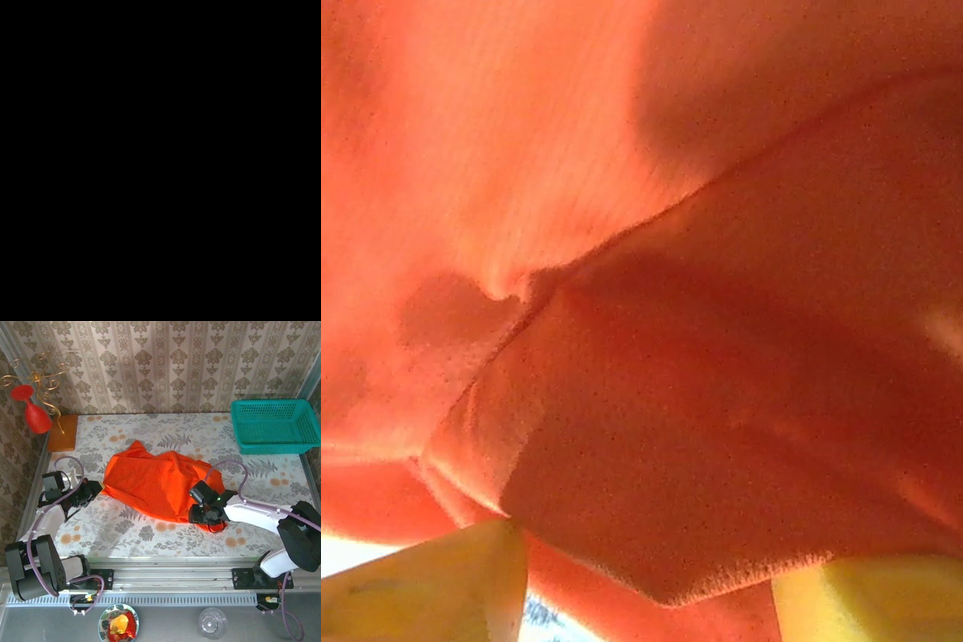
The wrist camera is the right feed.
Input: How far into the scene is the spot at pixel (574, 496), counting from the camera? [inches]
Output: 3.7 inches
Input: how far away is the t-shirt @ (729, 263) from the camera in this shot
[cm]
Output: 8.9 centimeters
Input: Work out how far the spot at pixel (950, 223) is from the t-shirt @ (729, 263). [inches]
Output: 1.2 inches
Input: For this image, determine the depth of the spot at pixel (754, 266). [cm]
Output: 8.9 centimeters
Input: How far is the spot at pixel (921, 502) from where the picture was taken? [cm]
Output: 8.7 centimeters
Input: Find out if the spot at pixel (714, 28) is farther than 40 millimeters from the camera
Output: yes
